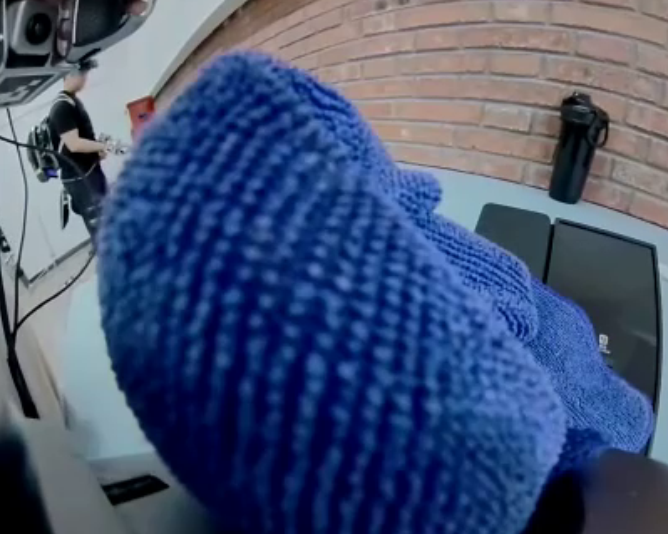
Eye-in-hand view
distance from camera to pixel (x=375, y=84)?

Its depth is about 644 mm.

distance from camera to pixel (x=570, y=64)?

Its depth is about 275 mm.

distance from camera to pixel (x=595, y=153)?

Its depth is about 286 mm.

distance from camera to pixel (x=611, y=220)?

Its depth is about 292 mm.

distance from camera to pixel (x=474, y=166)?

Its depth is about 544 mm.

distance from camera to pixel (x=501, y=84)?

Its depth is about 402 mm.

